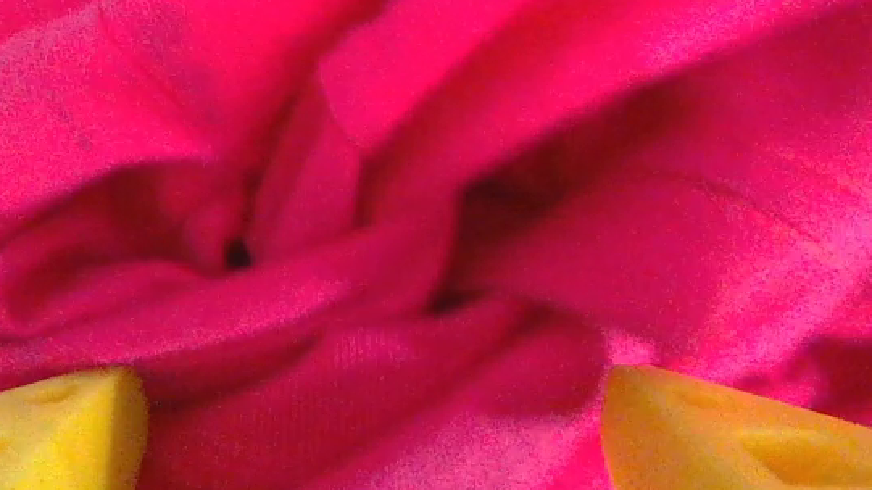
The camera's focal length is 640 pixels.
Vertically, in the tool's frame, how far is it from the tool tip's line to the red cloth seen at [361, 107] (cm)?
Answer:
Up: 4.1cm
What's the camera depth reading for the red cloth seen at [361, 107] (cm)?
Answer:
8.7cm
